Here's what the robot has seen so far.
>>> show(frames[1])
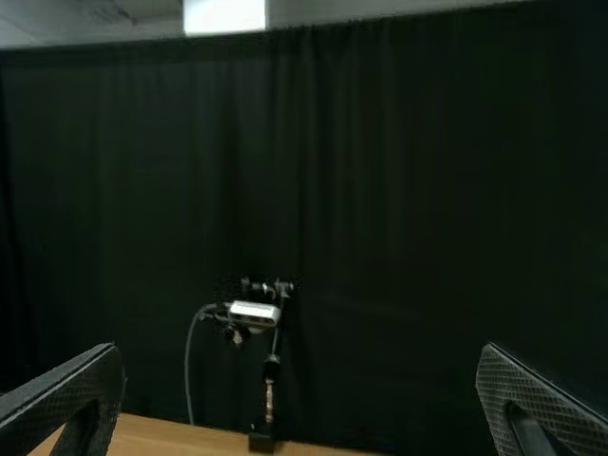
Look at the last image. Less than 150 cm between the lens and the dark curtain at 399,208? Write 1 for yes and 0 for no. 1
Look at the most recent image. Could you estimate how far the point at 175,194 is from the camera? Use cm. around 85.5 cm
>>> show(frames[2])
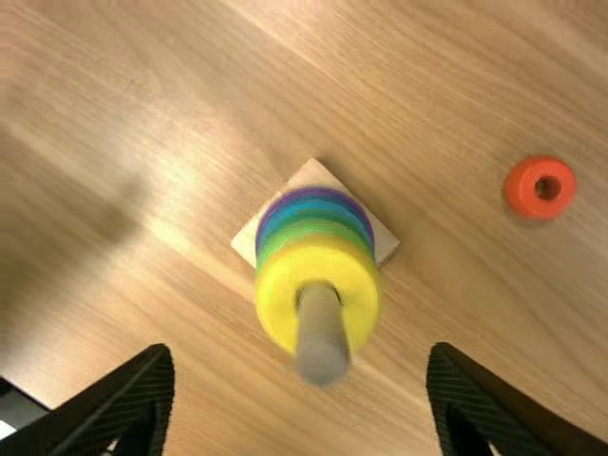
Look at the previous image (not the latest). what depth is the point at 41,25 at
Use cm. around 162.4 cm
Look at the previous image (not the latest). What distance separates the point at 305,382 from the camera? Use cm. around 80.7 cm
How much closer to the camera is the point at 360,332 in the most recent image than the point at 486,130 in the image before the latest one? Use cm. 57.6 cm
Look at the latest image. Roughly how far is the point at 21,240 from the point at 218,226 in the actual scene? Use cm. around 15.6 cm
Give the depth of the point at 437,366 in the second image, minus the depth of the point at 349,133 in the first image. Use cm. -70.2 cm
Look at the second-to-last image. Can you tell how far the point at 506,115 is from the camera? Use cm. around 70.5 cm
